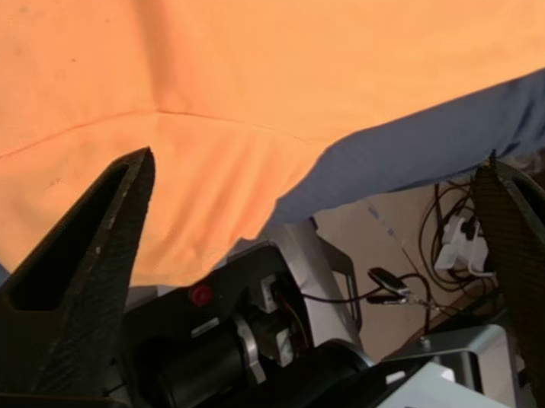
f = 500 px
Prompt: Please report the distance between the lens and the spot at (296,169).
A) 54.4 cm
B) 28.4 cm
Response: B) 28.4 cm

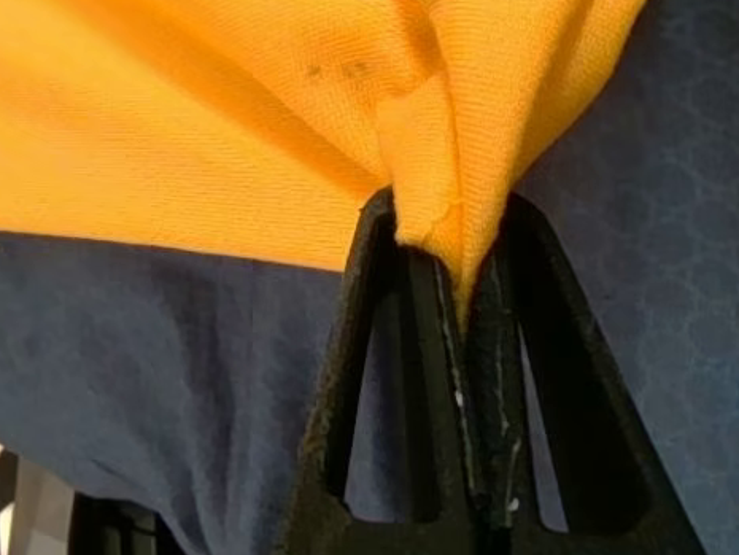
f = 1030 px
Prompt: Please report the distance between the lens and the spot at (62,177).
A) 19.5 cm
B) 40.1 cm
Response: A) 19.5 cm

